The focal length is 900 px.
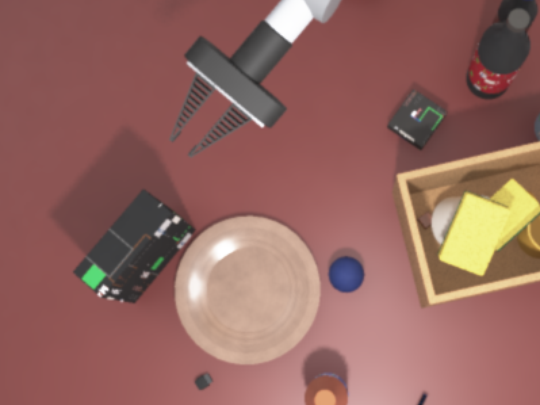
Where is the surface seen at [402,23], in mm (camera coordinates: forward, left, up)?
(1583, -237, 319)

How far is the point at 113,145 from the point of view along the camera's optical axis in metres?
1.596

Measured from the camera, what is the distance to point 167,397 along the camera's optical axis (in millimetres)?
1522

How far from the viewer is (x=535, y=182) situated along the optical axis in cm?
151.7

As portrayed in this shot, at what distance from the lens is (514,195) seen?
139.7cm

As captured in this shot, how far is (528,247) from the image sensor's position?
4.758 feet

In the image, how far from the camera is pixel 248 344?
1.513m

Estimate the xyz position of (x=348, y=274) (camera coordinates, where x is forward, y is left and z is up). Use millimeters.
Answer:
(1466, -127, -116)

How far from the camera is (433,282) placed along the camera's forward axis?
4.948 ft

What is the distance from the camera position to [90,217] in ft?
5.185

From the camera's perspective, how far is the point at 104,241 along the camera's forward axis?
1.353 meters
